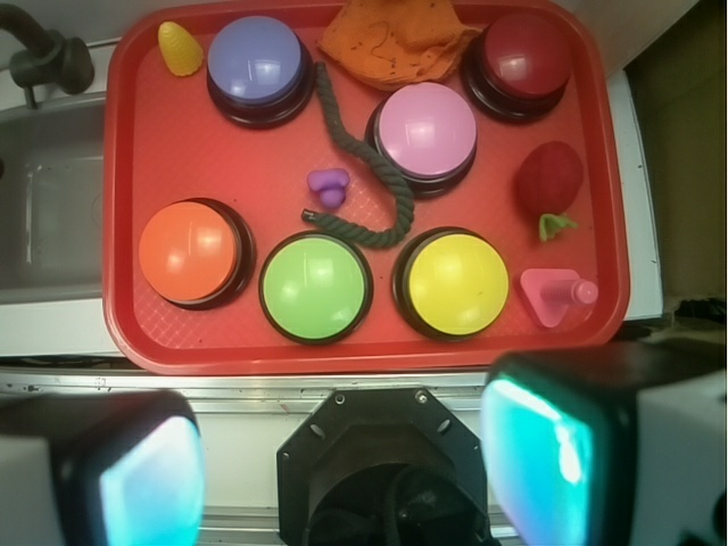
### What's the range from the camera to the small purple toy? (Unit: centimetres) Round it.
approx. 27 centimetres

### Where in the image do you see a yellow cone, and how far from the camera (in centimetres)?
(178, 48), 28 centimetres

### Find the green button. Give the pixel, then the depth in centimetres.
(315, 286), 26 centimetres

